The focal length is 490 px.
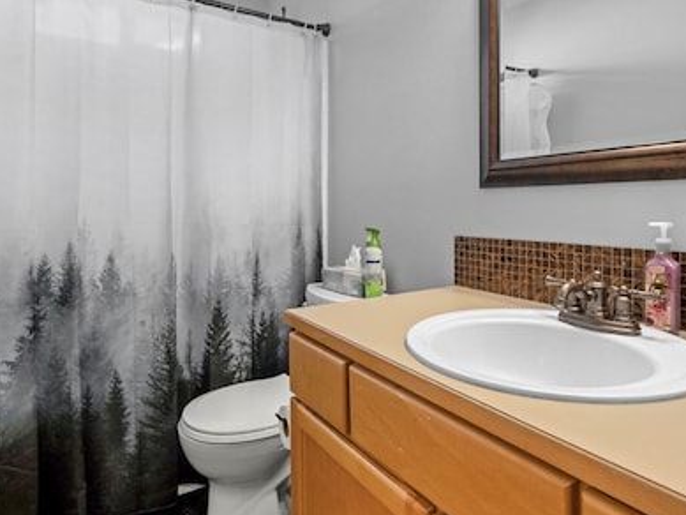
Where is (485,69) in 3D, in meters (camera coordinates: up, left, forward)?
(0.51, -0.39, 1.26)

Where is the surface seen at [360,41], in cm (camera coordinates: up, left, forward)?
(85, -8, 188)

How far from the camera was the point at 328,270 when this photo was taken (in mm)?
1871

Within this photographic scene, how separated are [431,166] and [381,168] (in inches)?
11.6

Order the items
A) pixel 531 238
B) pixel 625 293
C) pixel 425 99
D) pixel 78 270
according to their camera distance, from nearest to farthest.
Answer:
pixel 625 293, pixel 531 238, pixel 425 99, pixel 78 270

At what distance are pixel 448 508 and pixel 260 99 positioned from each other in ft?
5.73

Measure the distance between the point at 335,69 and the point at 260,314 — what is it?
1082 mm

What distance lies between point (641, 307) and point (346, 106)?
4.74ft

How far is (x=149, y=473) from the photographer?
1996mm

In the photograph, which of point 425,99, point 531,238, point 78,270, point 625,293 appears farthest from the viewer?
point 78,270

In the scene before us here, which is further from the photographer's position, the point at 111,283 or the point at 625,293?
the point at 111,283

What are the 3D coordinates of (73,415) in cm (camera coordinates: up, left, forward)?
(-53, 90, 190)

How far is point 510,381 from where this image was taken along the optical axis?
0.65 m

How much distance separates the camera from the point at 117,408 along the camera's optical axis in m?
1.94

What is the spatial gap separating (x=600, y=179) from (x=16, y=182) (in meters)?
1.79

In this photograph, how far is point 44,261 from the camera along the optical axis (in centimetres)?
182

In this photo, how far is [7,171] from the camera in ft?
5.78

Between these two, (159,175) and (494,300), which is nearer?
(494,300)

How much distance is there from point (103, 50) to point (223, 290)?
0.96m

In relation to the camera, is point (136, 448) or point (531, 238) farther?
point (136, 448)

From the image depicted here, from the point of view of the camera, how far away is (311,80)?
2127 mm

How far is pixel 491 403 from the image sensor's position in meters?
0.61

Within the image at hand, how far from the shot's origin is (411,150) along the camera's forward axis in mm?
1618
